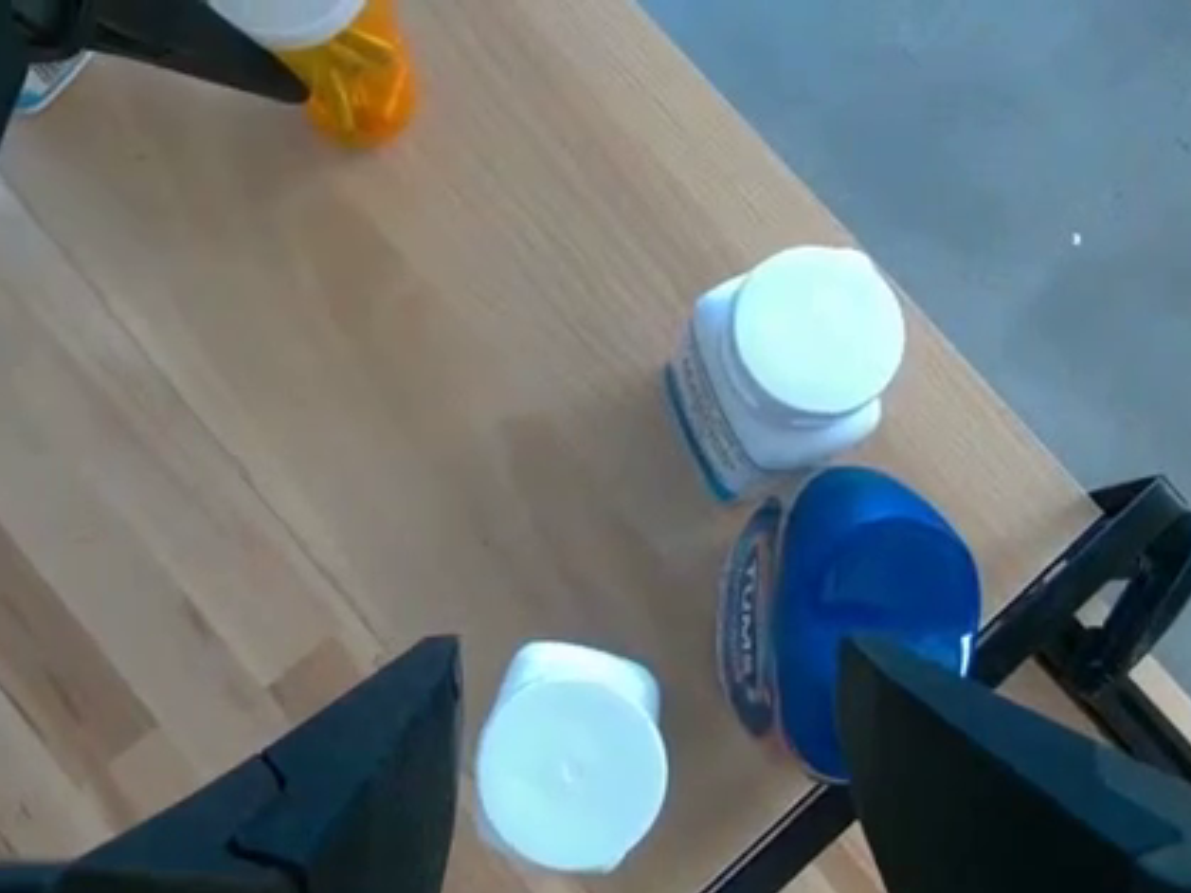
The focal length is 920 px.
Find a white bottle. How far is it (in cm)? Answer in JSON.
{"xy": [780, 371], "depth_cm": 20.2}
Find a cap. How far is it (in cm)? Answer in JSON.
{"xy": [820, 314], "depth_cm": 20.4}
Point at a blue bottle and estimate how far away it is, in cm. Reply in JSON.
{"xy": [851, 564], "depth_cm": 19.0}
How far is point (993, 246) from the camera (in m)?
1.399
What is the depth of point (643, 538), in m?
0.279
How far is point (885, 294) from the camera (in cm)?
20.7
